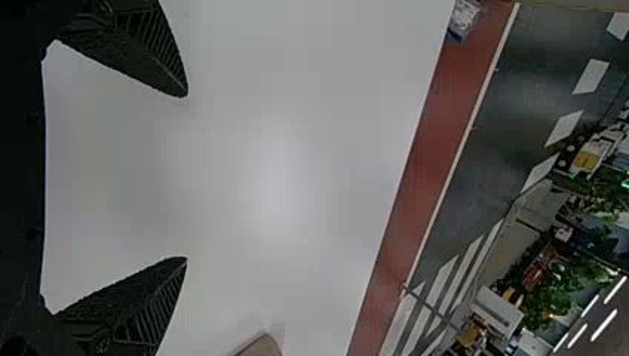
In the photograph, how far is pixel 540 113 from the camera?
4.33 meters

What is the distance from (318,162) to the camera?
0.37 m

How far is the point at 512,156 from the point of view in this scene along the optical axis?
4333 millimetres

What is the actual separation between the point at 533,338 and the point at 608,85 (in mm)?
8382

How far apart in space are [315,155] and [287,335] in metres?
0.32

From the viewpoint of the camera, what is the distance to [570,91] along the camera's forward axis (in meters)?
4.95

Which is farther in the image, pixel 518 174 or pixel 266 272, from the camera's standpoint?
pixel 518 174

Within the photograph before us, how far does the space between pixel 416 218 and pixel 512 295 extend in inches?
289.28

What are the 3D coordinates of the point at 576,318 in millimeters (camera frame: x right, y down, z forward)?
(8406, 4552, 10220)

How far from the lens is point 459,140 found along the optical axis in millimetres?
2828

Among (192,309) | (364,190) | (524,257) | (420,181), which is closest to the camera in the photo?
(192,309)

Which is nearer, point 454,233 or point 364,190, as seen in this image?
point 364,190

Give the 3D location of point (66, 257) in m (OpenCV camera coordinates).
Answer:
(-0.181, 0.059, 0.231)

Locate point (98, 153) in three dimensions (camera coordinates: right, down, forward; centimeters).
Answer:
(-14.6, -1.6, 21.6)

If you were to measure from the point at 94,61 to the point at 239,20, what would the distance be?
0.10 m

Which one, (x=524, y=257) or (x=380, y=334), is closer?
(x=380, y=334)

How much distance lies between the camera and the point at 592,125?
8192 mm

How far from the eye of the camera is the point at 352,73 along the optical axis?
34.4cm

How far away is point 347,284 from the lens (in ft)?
1.90

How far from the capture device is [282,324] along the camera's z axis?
48.7 centimetres

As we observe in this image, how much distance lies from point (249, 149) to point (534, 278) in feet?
38.23

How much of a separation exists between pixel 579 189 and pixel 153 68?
29.335 feet

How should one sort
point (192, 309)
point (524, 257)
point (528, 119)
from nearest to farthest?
1. point (192, 309)
2. point (528, 119)
3. point (524, 257)
